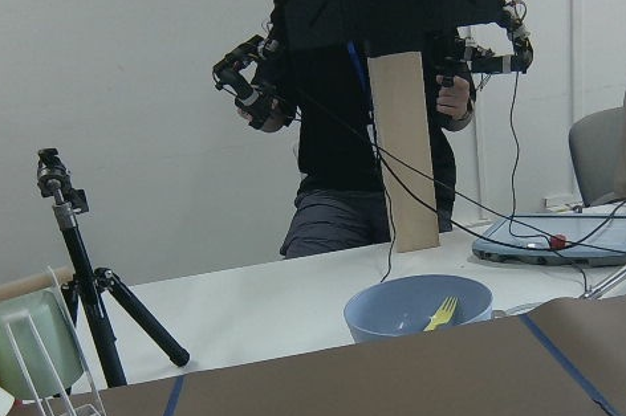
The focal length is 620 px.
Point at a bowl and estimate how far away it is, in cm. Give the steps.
Pixel: (394, 308)
Edge pixels: (344, 316), (489, 292)
Apparent size = sqrt((489 - 344)**2 + (316 - 292)**2) = 147 px
True size ~ 19.5 cm
Depth = focal length * true size / apparent size = 620 * 19.5 / 147 = 82.2 cm
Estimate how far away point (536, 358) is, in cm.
62.7
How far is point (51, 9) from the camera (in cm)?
212.2
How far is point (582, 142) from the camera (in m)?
1.782
